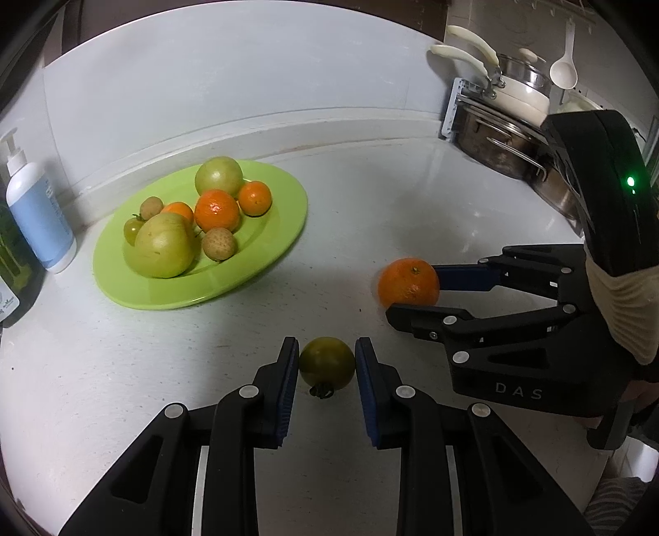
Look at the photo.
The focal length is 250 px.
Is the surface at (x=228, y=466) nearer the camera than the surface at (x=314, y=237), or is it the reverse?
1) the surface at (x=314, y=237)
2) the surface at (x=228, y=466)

2

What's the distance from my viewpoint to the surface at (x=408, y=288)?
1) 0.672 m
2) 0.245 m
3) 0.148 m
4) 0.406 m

3

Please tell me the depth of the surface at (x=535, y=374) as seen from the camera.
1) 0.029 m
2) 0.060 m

2

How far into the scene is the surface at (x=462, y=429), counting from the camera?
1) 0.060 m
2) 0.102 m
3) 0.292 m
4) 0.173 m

1

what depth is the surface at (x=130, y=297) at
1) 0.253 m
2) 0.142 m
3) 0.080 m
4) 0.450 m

2

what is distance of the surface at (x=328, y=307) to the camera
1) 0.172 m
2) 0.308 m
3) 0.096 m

1

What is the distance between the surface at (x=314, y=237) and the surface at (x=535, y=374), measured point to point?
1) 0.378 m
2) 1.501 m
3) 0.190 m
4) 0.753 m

3

